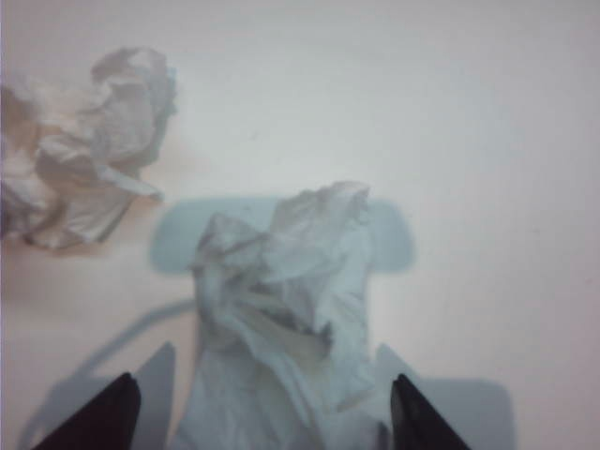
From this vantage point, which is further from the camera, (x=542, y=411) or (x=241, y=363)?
(x=542, y=411)

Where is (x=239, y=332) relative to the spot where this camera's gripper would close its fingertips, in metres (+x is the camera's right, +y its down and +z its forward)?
(-0.006, -0.012, 0.002)

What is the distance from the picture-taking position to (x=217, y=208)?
139 mm

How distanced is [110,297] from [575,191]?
0.152 meters

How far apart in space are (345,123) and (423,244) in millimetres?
48

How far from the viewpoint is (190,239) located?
137 millimetres

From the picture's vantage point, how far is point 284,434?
0.098 m

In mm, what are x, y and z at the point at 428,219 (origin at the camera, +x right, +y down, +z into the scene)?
(40, -1, 137)

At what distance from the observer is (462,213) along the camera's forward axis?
13.8cm

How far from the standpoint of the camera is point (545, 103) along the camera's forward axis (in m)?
0.145

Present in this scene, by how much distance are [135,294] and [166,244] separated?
18 millimetres

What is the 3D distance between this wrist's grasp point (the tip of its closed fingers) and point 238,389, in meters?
0.009

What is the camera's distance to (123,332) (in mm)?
132

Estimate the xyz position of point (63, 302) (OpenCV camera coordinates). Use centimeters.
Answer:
(-7.5, 2.5, 13.4)

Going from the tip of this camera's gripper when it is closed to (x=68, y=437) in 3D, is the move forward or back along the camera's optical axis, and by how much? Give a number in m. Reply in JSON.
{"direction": "back", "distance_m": 0.019}

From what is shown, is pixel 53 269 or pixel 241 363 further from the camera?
pixel 53 269

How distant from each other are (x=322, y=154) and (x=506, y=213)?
6.2 cm

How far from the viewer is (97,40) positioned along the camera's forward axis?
15.1cm

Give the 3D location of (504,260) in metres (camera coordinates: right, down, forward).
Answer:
(0.063, 0.011, 0.135)

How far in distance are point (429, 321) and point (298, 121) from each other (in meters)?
0.077

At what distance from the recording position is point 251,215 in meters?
0.138

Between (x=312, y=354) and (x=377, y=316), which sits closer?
(x=312, y=354)

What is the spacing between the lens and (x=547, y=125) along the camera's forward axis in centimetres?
14.3

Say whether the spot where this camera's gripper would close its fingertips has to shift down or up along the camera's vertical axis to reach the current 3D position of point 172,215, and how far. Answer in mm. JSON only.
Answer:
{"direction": "up", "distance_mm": 40}

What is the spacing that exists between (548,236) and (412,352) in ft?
0.187
